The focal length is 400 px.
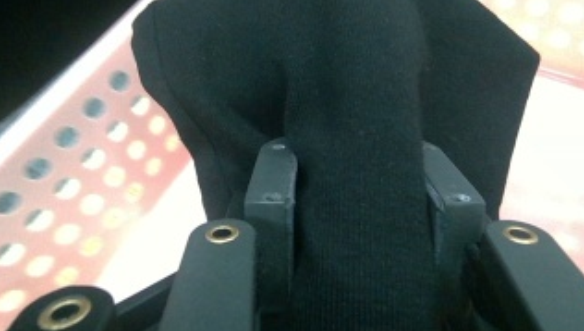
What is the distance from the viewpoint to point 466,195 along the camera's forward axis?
0.075 meters

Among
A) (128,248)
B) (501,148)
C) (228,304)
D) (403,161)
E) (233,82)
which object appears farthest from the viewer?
(128,248)

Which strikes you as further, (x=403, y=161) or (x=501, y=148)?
(x=501, y=148)

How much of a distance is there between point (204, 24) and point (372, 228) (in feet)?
0.223

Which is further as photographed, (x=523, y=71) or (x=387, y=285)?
(x=523, y=71)

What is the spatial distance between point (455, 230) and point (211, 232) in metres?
0.044

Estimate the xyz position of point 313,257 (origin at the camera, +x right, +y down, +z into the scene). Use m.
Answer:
(0.004, 0.017, 0.074)

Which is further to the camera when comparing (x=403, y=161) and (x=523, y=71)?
(x=523, y=71)

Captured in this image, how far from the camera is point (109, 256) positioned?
199 mm

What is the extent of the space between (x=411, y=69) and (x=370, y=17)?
0.015 metres

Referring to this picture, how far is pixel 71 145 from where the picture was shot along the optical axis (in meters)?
0.160

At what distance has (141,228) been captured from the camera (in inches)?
8.20

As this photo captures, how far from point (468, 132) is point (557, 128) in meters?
0.101

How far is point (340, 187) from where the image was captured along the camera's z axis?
77 millimetres

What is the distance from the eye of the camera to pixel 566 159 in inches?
7.11

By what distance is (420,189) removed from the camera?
76mm

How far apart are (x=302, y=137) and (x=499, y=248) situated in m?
0.044

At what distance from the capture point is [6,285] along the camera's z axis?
0.161 meters

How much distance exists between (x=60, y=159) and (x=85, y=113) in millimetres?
20

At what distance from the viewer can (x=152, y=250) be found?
202mm

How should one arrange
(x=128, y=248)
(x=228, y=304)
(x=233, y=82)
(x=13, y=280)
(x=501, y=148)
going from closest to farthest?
(x=228, y=304) → (x=233, y=82) → (x=501, y=148) → (x=13, y=280) → (x=128, y=248)

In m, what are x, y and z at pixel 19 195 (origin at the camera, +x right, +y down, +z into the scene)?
(-0.099, 0.011, 0.151)

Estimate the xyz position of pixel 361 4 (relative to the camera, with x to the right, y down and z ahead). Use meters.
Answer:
(0.016, -0.036, 0.087)
